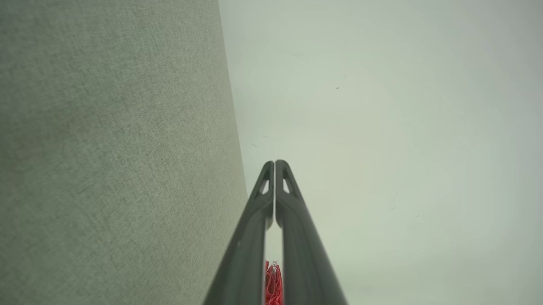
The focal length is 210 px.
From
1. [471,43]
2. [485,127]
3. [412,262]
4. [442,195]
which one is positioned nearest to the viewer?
[471,43]

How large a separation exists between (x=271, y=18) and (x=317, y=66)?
12.8cm

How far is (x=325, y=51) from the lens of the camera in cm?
39.9

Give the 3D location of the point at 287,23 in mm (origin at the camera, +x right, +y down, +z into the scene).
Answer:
(30, -270, 394)

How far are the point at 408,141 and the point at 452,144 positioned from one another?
0.297ft

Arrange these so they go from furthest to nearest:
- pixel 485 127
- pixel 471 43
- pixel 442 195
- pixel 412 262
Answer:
1. pixel 412 262
2. pixel 442 195
3. pixel 485 127
4. pixel 471 43

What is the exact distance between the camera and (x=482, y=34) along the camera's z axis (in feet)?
1.171

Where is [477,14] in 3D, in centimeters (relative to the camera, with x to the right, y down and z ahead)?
(37.4, -27.0, 34.5)

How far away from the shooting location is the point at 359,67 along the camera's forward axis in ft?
1.318

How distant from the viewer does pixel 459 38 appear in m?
0.354

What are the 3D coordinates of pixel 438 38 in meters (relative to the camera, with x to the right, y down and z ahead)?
(0.307, -0.227, 0.362)

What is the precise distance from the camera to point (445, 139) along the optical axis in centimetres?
42.8

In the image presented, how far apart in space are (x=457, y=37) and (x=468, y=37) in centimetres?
2.3

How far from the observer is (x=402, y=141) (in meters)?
0.446

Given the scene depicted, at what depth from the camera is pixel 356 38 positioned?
0.382 m

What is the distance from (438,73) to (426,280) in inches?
24.56

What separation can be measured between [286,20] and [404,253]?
69.9 centimetres

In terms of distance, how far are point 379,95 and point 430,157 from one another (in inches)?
7.27

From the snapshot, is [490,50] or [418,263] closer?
[490,50]

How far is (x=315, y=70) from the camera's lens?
16.42 inches

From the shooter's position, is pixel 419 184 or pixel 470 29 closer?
pixel 470 29

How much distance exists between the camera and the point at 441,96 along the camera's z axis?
40.5 centimetres
